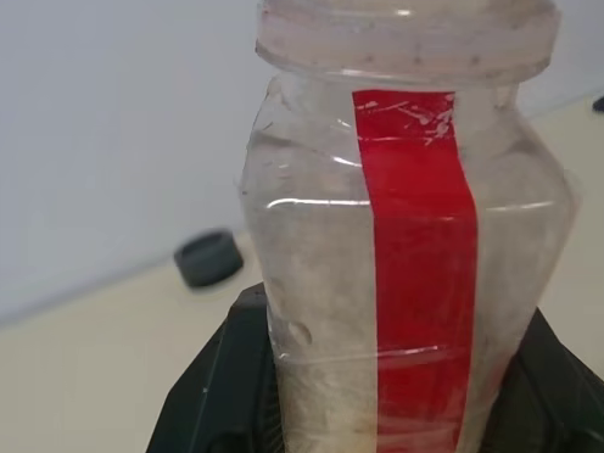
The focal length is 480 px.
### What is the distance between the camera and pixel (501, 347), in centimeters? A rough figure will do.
approx. 6cm

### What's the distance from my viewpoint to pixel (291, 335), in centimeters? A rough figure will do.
approx. 6cm

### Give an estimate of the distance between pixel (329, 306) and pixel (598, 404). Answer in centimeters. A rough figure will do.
approx. 4cm

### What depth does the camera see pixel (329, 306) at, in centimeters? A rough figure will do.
approx. 6cm

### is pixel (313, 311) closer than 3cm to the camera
nope

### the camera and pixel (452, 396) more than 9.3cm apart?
nope

